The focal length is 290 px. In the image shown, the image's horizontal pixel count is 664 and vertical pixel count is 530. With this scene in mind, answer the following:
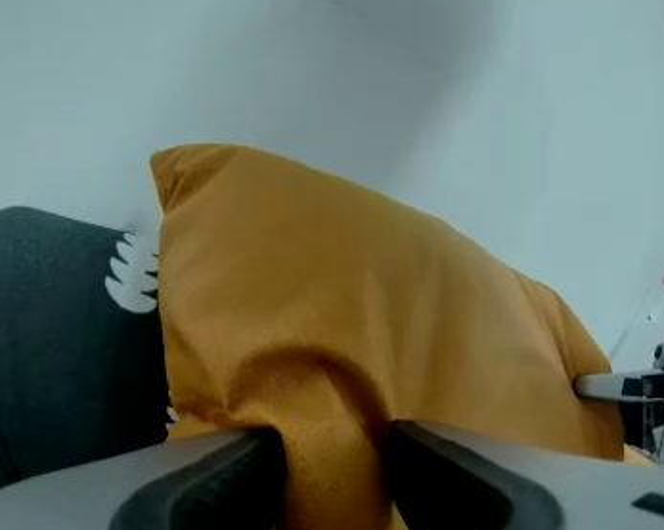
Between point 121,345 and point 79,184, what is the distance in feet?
0.485

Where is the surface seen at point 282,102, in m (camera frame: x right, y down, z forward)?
(-0.047, -0.152, 0.250)

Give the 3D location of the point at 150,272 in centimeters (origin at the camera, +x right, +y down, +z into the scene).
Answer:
(-14.8, 0.5, 21.5)

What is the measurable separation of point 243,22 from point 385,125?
0.171 metres

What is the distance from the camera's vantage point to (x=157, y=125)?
21.9 centimetres

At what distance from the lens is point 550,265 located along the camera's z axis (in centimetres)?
50.1

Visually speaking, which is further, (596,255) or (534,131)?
(596,255)

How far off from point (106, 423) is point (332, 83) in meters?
0.374

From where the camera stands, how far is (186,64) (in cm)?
20.9

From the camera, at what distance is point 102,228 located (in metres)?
0.214

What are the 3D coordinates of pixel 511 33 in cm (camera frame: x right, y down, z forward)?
(23.9, -31.7, 29.3)

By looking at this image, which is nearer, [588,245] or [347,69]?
[347,69]

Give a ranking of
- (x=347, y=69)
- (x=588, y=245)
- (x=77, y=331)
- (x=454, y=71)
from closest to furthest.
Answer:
(x=77, y=331) < (x=347, y=69) < (x=454, y=71) < (x=588, y=245)

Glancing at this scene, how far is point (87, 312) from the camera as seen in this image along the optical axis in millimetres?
186

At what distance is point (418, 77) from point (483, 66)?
0.347 feet

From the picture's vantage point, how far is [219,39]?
20.9 centimetres

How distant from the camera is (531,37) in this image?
303mm

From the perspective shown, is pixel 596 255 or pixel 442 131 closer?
pixel 442 131

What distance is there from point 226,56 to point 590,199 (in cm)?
69.0

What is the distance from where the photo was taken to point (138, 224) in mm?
242

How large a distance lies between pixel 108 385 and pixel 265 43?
32.5cm

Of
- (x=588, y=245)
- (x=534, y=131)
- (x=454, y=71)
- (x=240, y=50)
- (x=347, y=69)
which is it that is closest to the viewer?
(x=240, y=50)

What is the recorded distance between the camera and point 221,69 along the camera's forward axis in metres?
0.221
